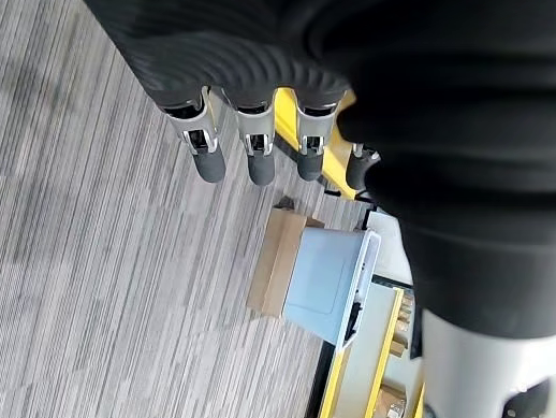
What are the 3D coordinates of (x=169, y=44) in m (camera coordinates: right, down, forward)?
(-0.025, -0.038, 0.083)

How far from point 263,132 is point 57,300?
58.3 cm

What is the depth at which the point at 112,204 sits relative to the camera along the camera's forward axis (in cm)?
62.9

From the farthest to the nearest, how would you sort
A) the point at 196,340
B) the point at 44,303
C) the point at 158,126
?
the point at 196,340
the point at 158,126
the point at 44,303

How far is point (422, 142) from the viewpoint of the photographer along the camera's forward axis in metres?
0.056

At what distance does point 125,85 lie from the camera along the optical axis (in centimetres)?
60.3

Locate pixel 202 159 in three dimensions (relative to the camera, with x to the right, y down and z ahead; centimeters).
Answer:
(-3.8, -2.4, 17.4)

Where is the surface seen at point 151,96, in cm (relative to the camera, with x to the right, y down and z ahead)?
(-4.0, -3.5, 11.2)

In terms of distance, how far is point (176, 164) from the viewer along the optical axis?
75.1 centimetres

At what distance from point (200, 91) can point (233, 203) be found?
0.863 meters

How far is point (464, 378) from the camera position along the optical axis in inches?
2.48

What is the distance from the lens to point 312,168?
0.645 feet

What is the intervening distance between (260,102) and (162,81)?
0.039 metres

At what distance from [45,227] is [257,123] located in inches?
20.58

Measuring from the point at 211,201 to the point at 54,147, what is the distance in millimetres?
404

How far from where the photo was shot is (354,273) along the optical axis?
1.043m

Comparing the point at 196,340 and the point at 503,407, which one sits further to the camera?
the point at 196,340

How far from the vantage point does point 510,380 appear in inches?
2.31

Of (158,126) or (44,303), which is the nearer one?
(44,303)

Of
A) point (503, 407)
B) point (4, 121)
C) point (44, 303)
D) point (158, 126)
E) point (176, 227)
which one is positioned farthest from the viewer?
point (176, 227)

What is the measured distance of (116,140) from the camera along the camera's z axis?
611mm

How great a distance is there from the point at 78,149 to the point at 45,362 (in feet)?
1.222

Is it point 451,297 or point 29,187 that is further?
point 29,187
